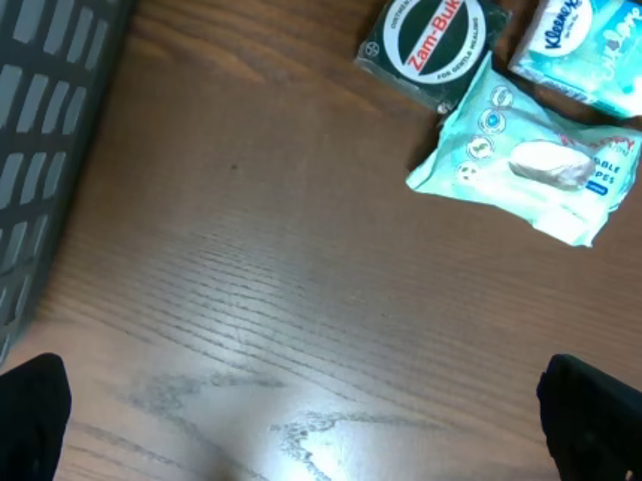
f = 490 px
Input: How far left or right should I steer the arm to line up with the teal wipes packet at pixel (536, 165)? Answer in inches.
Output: 5.2in to the right.
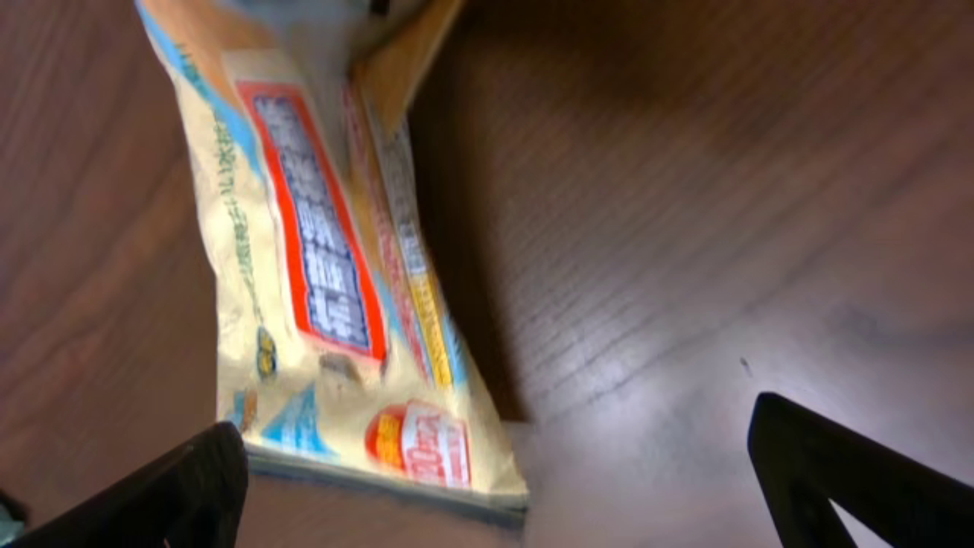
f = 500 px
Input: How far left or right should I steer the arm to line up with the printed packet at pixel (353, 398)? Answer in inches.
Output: 1.7in to the left.
